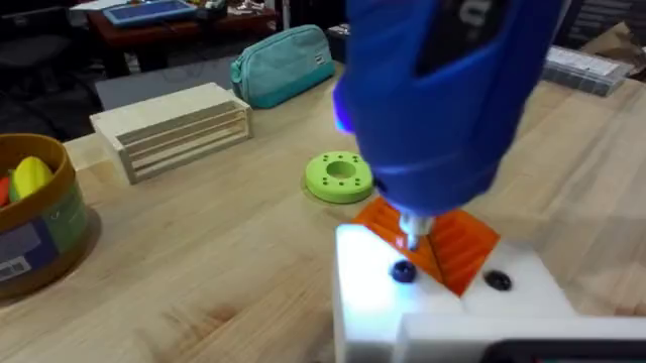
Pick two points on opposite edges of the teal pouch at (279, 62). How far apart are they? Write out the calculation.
Real size ≈ 10.7 cm
Edges: (267, 37), (296, 95)
Size in the image = √((296 − 267)² + (95 − 37)²) = 65 px
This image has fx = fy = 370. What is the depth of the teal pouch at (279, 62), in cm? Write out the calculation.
Depth = focal length × real size / size in the image = 370 × 10.7 / 65 = 60.9 cm
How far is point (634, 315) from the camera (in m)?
0.329
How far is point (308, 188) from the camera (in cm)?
46.1
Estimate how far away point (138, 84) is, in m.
1.395
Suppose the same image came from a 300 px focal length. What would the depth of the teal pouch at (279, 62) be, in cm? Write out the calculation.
Depth = focal length × real size / size in the image = 300 × 10.7 / 65 = 49.4 cm
